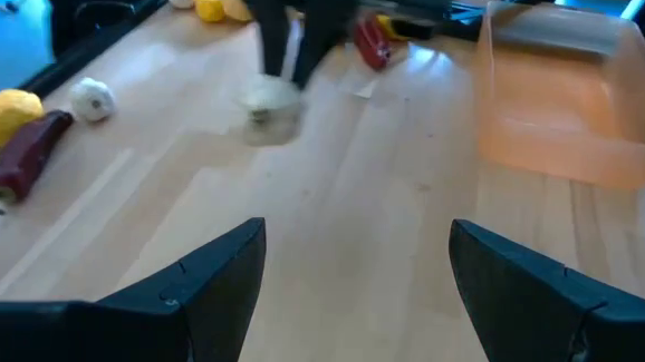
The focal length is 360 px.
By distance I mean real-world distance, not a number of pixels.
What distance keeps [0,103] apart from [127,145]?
0.128m

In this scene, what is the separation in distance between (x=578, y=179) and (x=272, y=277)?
1.103 ft

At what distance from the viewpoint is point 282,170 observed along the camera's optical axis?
0.382 meters

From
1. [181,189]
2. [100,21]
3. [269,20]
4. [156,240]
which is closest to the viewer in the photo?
[269,20]

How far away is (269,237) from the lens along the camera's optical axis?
0.333 meters

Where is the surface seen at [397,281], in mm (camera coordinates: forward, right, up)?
(310, 64, -86)

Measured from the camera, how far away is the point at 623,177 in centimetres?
36.4

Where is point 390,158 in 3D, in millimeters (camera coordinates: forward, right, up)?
(398, 74, 25)

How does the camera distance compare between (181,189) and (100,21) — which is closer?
(181,189)

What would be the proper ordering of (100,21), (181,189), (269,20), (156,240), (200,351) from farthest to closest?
(100,21) > (181,189) > (156,240) > (269,20) > (200,351)

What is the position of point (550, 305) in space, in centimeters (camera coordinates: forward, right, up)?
(6.4, 4.0, -2.2)

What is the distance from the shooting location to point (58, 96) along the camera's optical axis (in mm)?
446

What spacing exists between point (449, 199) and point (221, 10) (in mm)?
444

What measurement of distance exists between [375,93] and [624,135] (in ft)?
0.985

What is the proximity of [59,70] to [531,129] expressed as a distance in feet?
1.844

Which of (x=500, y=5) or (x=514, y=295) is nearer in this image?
(x=514, y=295)

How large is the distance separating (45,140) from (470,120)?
0.476 meters

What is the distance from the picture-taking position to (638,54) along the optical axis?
0.448 meters

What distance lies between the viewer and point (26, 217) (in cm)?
33.7

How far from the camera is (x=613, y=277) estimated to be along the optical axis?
1.042ft

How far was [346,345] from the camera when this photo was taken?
276mm

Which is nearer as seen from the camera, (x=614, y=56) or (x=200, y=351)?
(x=200, y=351)

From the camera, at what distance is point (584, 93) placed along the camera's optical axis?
18.93 inches
